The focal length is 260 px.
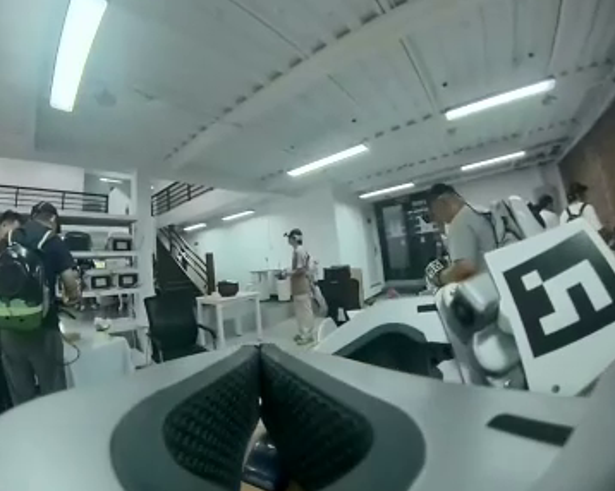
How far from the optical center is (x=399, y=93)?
2.56 meters

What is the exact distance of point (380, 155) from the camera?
4292mm

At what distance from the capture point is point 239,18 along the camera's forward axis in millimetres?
1325

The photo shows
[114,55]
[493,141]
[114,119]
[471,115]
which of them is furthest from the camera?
[493,141]

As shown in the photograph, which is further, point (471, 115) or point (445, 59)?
point (471, 115)

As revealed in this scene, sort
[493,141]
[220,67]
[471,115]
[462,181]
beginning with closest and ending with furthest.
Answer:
[220,67] < [471,115] < [493,141] < [462,181]

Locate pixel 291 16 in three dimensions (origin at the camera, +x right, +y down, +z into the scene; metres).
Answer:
(-0.048, -1.568, 1.400)

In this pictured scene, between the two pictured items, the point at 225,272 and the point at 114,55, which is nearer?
the point at 114,55

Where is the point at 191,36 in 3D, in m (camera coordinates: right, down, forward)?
(-0.767, -1.484, 1.372)

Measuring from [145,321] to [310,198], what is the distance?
3458 millimetres

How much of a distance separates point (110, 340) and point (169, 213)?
4183mm

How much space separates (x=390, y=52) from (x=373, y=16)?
46.3 cm

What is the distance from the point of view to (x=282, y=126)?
2.95 metres

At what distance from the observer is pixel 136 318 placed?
2654mm

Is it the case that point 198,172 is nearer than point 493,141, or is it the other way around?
point 198,172

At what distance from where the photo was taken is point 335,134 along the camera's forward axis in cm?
340.3

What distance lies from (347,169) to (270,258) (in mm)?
2282

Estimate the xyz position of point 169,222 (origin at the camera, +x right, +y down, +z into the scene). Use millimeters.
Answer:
(-3085, -496, 5249)

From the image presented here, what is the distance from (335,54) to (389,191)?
369.3 centimetres

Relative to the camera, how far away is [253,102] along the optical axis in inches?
87.95

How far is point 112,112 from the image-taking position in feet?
6.27

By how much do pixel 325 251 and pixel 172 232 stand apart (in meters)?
3.40

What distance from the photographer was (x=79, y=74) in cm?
101.3
